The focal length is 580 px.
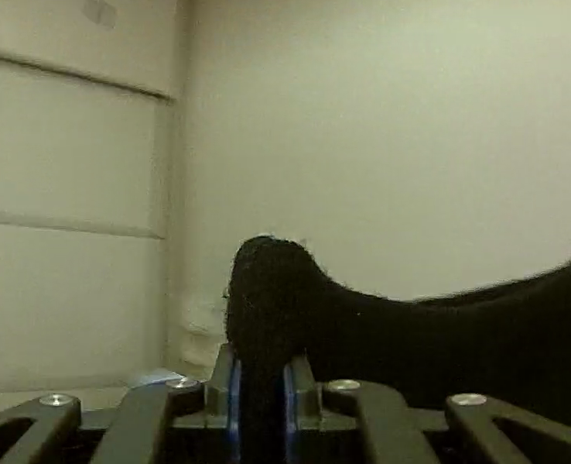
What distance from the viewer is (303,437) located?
100mm

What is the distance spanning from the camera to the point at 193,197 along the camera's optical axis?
245.1cm

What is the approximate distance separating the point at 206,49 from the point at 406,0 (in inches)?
40.93

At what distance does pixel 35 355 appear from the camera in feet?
6.59

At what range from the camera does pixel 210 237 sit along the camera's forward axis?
2357 mm

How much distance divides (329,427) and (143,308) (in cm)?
239.9

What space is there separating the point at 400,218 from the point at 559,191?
512 mm

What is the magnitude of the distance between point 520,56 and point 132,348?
1859mm

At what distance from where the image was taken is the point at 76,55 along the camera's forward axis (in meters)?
2.16

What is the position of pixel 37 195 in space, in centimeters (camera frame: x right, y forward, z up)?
(-94.7, 205.0, 13.6)

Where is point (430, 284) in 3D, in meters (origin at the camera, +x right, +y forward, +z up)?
(0.430, 1.661, -0.156)

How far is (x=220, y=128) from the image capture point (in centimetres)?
235.8

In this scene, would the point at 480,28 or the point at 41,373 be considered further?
the point at 41,373

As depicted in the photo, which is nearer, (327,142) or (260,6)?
(327,142)

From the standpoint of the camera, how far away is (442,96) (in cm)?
165.4

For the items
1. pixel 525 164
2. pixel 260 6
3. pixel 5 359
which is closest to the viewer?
pixel 525 164

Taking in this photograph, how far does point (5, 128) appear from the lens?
194.5cm
